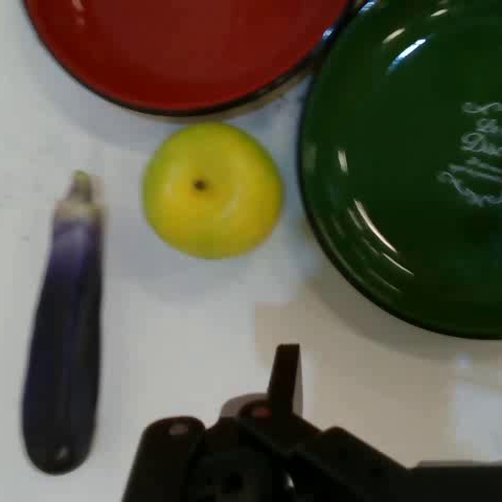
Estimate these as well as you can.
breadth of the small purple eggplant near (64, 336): 5 centimeters
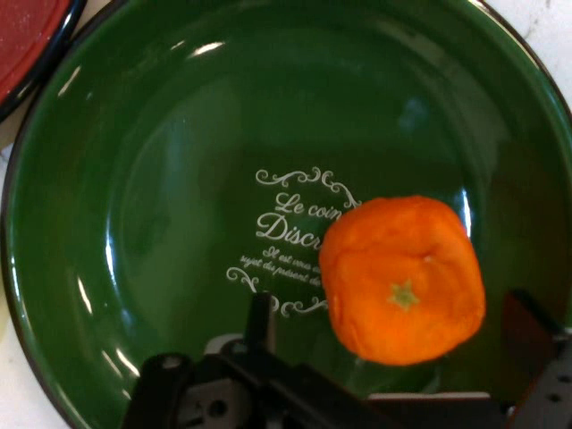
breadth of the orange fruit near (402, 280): 5 centimeters
